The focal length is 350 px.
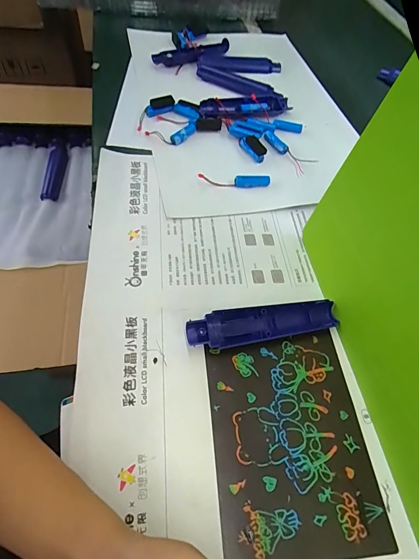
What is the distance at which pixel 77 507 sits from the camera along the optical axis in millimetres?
247

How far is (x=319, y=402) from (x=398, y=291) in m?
0.150

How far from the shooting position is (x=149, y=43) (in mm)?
582

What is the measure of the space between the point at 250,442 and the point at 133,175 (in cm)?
36.7

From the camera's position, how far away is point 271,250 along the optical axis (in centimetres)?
44.9

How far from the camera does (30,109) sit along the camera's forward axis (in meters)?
0.723

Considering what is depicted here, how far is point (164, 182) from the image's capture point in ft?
1.630

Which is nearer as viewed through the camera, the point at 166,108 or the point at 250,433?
the point at 250,433

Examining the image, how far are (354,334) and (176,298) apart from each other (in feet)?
0.688

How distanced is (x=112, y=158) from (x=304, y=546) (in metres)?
0.494

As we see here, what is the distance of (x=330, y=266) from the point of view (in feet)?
1.364

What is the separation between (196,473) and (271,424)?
0.083 meters

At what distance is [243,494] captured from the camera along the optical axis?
29.7 centimetres

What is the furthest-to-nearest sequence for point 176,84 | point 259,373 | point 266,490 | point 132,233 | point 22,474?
1. point 176,84
2. point 132,233
3. point 259,373
4. point 266,490
5. point 22,474

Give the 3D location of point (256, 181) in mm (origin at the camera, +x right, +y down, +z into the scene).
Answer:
(67, -140, 497)

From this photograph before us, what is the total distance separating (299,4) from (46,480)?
1006 mm

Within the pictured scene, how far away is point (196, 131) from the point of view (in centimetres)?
54.5

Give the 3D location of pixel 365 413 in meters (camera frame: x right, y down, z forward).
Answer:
(0.154, 0.133, 0.345)

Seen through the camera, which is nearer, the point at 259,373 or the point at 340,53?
the point at 259,373

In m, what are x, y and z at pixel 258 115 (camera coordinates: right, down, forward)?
(0.080, -0.268, 0.569)

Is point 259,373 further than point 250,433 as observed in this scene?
Yes

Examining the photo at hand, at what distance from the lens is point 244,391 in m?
0.347

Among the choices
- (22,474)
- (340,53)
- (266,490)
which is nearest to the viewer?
(22,474)
